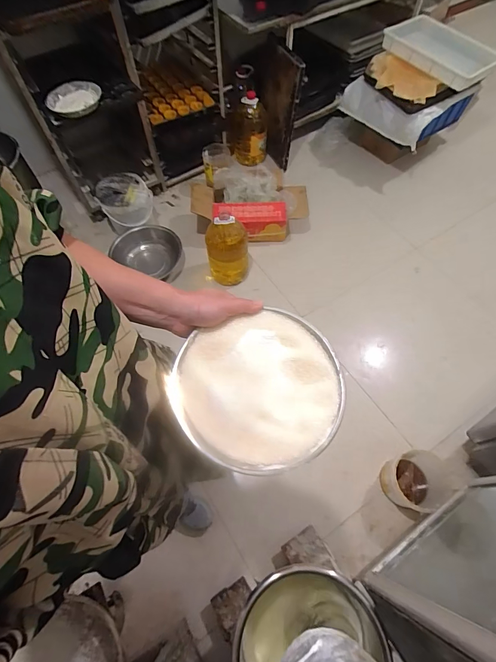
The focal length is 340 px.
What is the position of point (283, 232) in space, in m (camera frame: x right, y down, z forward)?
(0.203, -0.562, 1.960)

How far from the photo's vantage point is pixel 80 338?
0.321 metres

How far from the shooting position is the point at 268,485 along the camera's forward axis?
136.0 cm

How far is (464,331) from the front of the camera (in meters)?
1.663

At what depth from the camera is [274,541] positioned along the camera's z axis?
1232mm

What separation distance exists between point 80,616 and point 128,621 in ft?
1.464

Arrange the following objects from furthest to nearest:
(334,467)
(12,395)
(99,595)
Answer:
(334,467), (99,595), (12,395)

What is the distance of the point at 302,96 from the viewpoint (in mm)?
2362

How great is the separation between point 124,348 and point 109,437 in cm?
9.6

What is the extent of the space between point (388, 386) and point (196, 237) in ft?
4.331

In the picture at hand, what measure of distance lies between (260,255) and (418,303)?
2.959 ft

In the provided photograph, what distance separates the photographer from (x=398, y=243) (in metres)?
1.946

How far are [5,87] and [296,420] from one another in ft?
7.624

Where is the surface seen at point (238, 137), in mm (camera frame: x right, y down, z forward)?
(-67, -1315, 2339)

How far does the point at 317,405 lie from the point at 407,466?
1151mm

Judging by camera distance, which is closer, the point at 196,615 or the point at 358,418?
the point at 196,615

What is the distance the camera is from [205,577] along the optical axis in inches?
48.08

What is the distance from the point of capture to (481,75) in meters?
1.769

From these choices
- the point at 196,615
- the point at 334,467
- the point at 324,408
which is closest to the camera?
the point at 324,408

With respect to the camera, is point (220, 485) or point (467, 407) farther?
point (467, 407)

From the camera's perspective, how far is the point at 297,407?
0.449 metres

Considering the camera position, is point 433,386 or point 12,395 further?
point 433,386

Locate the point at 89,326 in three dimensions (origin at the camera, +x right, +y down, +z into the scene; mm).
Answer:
(-151, -4, 328)
